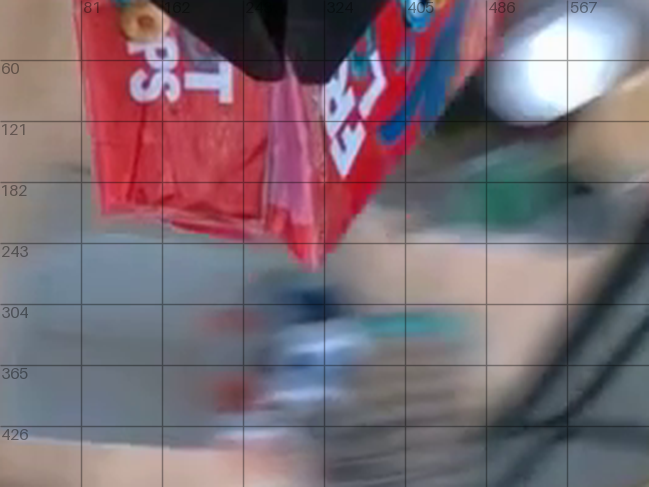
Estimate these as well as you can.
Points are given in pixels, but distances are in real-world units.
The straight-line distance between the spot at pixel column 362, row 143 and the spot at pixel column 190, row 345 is 42.9 cm.
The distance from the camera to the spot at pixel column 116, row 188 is 12.8 cm.
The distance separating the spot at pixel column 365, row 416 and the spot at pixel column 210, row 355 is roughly 11.0 cm.
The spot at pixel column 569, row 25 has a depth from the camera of 30.1 cm.
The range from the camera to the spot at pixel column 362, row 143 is 12.9 cm.
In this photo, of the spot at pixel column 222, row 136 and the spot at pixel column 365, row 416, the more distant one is the spot at pixel column 365, row 416.
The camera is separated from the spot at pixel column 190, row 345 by 53.9 cm.
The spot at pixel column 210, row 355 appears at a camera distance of 53.8 cm.
